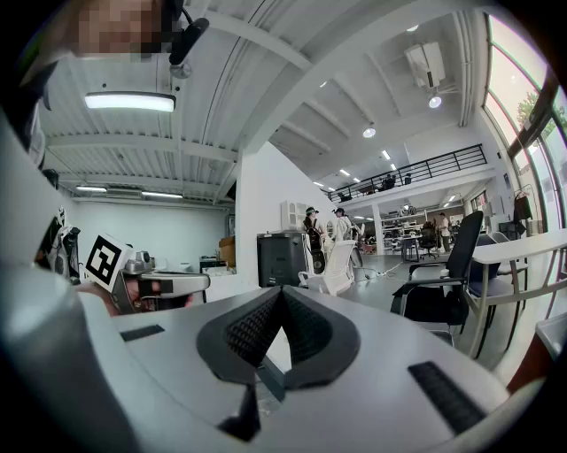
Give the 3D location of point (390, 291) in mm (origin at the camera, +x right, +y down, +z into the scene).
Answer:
(1656, 1079, 1645)

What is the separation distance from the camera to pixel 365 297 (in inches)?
65.16

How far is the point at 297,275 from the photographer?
5.033 ft

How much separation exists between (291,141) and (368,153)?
362.8 cm

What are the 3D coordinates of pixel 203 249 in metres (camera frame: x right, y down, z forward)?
(-2.779, 0.937, 4.163)

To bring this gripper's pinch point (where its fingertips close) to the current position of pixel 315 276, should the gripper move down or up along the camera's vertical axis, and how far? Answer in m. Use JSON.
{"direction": "down", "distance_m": 0.461}

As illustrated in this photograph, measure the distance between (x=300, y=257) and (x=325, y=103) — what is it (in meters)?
5.81

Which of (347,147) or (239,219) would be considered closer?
(239,219)

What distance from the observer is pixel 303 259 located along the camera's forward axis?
1.68 m

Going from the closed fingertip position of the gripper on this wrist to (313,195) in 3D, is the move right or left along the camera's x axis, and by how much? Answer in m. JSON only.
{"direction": "right", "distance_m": 0.876}

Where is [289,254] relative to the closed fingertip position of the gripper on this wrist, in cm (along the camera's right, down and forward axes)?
(6.5, 32.0, 144.6)

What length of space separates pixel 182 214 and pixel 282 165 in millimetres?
3664

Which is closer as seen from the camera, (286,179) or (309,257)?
(309,257)

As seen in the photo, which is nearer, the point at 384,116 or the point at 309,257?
the point at 309,257

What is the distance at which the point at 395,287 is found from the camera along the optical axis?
1708 mm

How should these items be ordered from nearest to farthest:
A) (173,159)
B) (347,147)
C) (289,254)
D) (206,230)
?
(289,254), (173,159), (206,230), (347,147)

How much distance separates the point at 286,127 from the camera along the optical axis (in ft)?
16.34

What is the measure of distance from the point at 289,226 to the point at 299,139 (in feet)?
16.12

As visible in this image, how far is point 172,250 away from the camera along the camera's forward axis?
360.2 centimetres

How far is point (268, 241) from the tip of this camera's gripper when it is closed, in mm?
1617

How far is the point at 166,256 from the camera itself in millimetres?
3481

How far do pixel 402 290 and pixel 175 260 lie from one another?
17.540ft

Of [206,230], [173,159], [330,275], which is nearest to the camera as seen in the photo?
[330,275]

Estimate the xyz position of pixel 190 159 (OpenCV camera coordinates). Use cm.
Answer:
(-192.6, -129.0, 226.9)

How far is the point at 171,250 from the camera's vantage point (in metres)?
3.58

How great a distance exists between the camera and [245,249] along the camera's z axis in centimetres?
173.4

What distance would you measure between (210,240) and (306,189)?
365.3 cm
